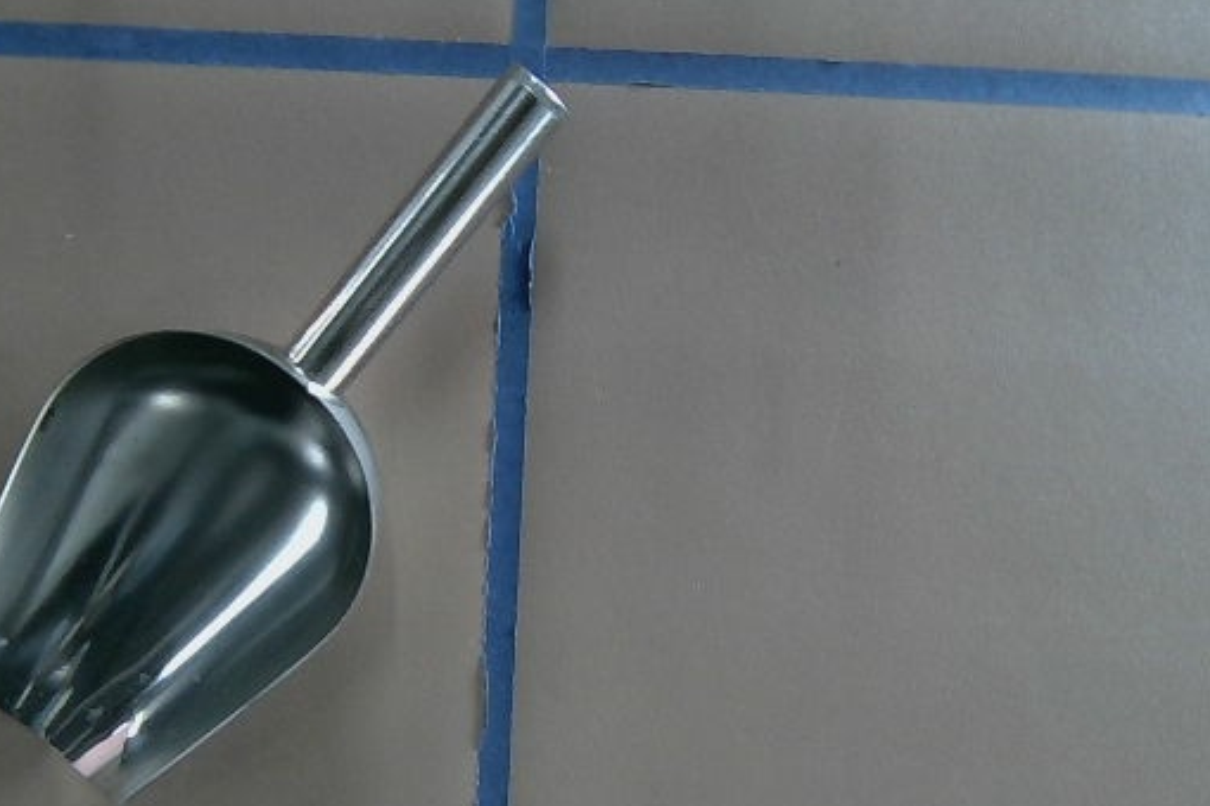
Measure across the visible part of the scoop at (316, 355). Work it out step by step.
Actual size ≈ 23.3 cm
Opposite edges: (25, 724), (537, 77)
Size in the image = √((537 - 25)² + (724 - 77)²) = 825 px
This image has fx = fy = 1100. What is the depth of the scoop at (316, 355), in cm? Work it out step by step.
Distance = focal length · actual size / size in the image = 1100 · 23.3 / 825 = 31.1 cm
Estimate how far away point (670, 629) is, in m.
0.34
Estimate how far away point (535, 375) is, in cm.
33.1
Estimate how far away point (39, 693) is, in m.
0.32
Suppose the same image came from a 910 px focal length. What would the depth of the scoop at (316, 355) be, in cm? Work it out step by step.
Distance = focal length · actual size / size in the image = 910 · 23.3 / 825 = 25.7 cm
